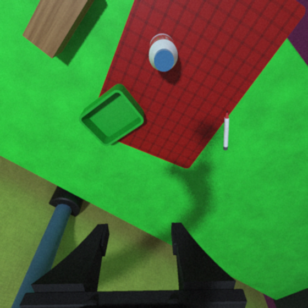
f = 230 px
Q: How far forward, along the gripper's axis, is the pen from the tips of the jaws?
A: 14.7 inches.
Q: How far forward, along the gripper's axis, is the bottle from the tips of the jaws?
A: 10.1 inches.
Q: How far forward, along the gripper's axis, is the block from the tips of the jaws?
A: 12.3 inches.
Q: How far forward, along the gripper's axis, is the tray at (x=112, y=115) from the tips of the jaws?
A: 14.9 inches.
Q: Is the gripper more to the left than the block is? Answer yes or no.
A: No.
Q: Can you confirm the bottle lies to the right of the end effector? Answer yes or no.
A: Yes.
